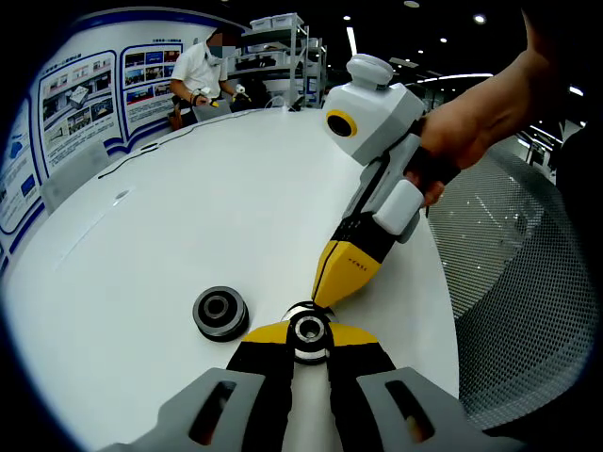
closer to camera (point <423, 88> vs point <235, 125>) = point <235, 125>
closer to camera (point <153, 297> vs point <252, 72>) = point <153, 297>
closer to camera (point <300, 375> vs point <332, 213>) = point <300, 375>
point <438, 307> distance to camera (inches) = 5.8
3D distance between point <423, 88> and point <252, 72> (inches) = 192.1
